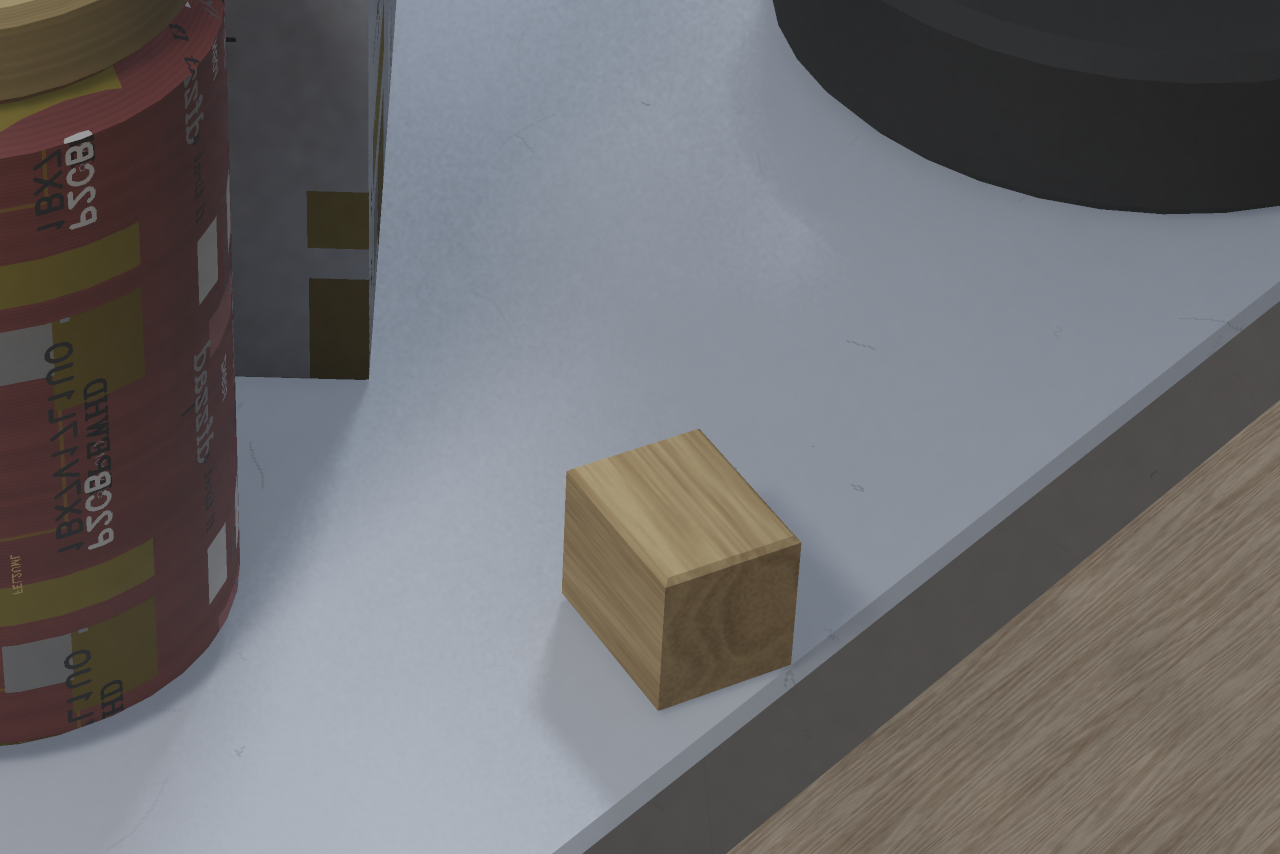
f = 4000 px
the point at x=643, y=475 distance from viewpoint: 61.8 cm
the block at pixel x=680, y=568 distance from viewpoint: 60.1 cm
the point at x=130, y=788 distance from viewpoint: 59.8 cm
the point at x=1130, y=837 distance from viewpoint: 191.9 cm
